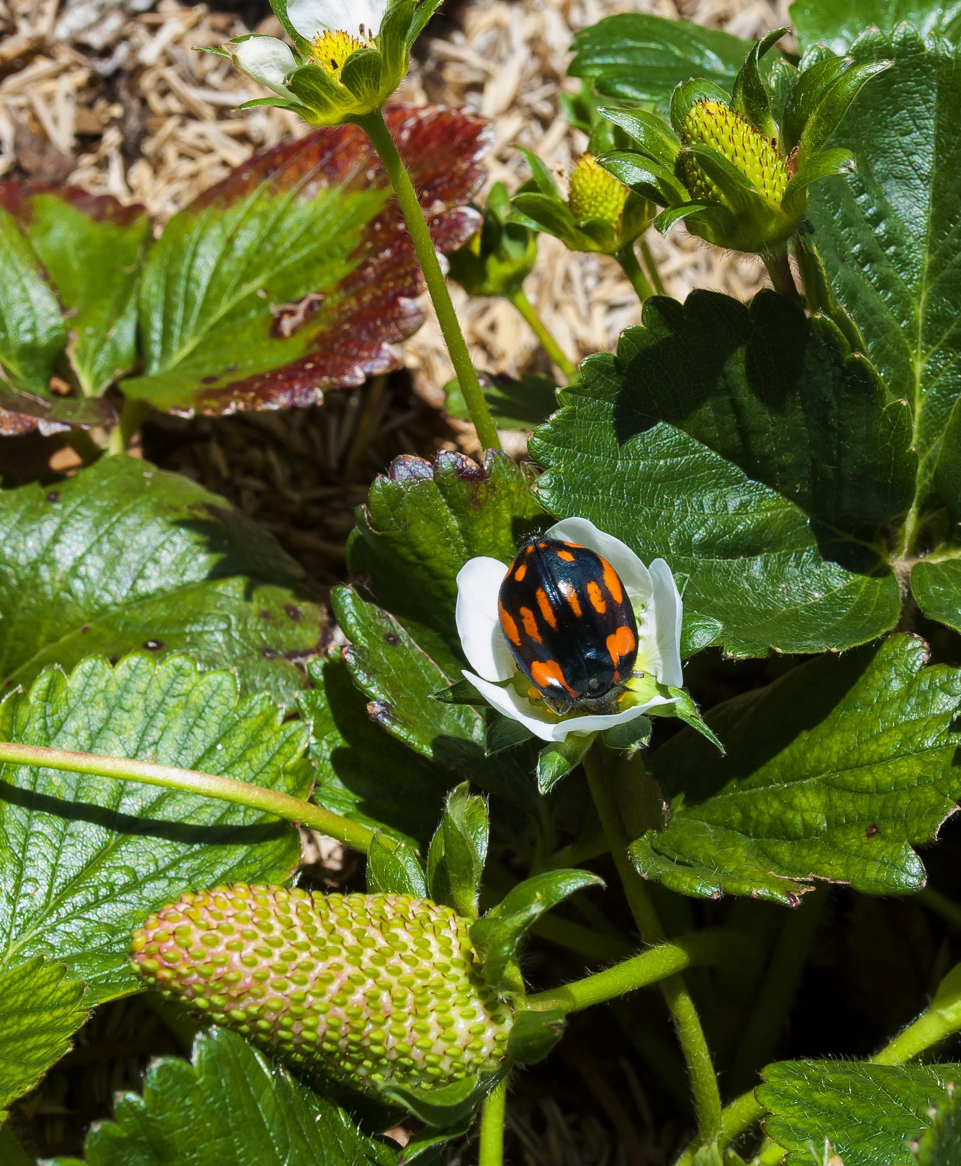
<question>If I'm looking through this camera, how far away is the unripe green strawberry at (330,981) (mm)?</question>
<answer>About 151 mm.</answer>
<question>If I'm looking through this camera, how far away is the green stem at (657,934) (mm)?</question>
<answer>About 176 mm.</answer>
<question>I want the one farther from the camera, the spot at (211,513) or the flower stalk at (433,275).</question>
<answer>The spot at (211,513).</answer>
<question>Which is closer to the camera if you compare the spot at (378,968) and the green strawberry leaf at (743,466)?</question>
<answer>The spot at (378,968).</answer>
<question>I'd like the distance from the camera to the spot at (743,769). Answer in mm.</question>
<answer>About 178 mm.</answer>
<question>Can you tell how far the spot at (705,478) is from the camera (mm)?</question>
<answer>About 181 mm.</answer>
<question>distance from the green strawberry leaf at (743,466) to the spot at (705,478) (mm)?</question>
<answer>About 4 mm.</answer>
